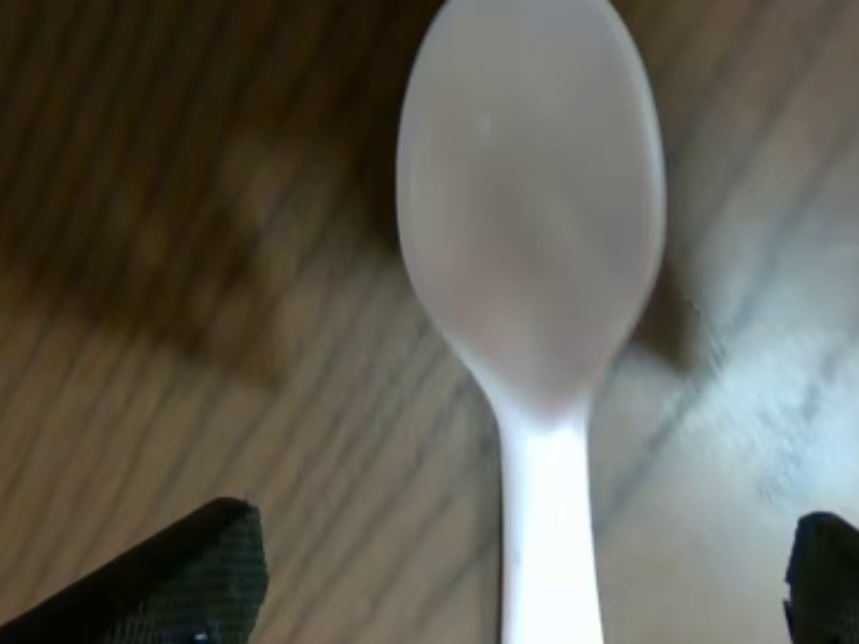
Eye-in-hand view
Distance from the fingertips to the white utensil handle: 4.0 cm.
